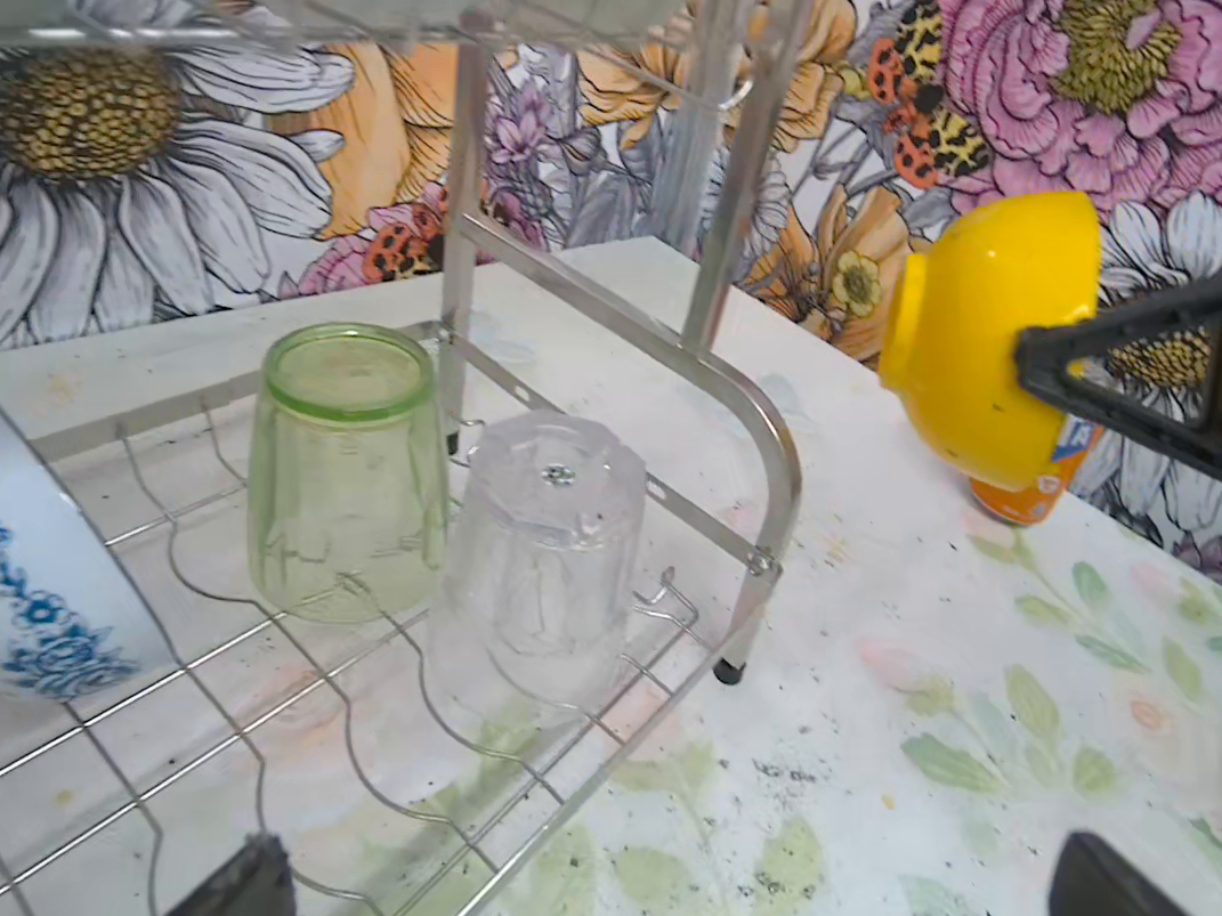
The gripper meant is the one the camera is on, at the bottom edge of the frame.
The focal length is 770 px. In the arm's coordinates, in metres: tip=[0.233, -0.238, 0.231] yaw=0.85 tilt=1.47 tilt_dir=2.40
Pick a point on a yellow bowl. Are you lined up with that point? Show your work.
Yellow bowl: at (1004, 275)
Where the gripper would land if lowered straight down: below the image
Gap right in the image ≈ 0.116 m
Gap up in the image ≈ 0.204 m
Image right, in the arm's axes = (cos(yaw), sin(yaw)) = (cos(0.85), sin(0.85)) = (0.660, 0.751)
Image up, in the arm's axes = (-sin(yaw), cos(yaw)) = (-0.751, 0.660)
Move = gap right × image right + gap up × image up = 0.116 × (0.660, 0.751) + 0.204 × (-0.751, 0.660) = (-0.077, 0.222) m
New position = tip + move = (0.233, -0.238) + (-0.077, 0.222) = (0.156, -0.016) m
Distance to move = √((-0.077)² + 0.222²) = 0.235 m
Lined up (within 0.02 m)? 0.235 ≥ 0.02, so no
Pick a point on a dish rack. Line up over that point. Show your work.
Dish rack: at (274, 688)
Where the gripper would land if lowered straight down: below the image
Gap right in the image ≈ -0.133 m
Gap up in the image ≈ 0.188 m
Image right, in the arm's axes = (cos(yaw), sin(yaw)) = (cos(0.85), sin(0.85)) = (0.660, 0.751)
Image up, in the arm's axes = (-sin(yaw), cos(yaw)) = (-0.751, 0.660)
Move = gap right × image right + gap up × image up = -0.133 × (0.660, 0.751) + 0.188 × (-0.751, 0.660) = (-0.229, 0.024) m
New position = tip + move = (0.233, -0.238) + (-0.229, 0.024) = (0.004, -0.214) m
Distance to move = √((-0.229)² + 0.024²) = 0.230 m
Lined up before the move (within 0.02 m)? 0.230 ≥ 0.02, so no
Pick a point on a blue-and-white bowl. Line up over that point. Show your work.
Blue-and-white bowl: at (23, 611)
Where the gripper would land if lowered straight down: below the image
Gap right in the image ≈ -0.165 m
Gap up in the image ≈ 0.112 m
Image right, in the arm's axes = (cos(yaw), sin(yaw)) = (cos(0.85), sin(0.85)) = (0.660, 0.751)
Image up, in the arm's axes = (-sin(yaw), cos(yaw)) = (-0.751, 0.660)
Move = gap right × image right + gap up × image up = -0.165 × (0.660, 0.751) + 0.112 × (-0.751, 0.660) = (-0.193, -0.050) m
New position = tip + move = (0.233, -0.238) + (-0.193, -0.050) = (0.040, -0.288) m
Distance to move = √((-0.193)² + (-0.050)²) = 0.199 m
Lined up before the move (within 0.02 m)? 0.199 ≥ 0.02, so no
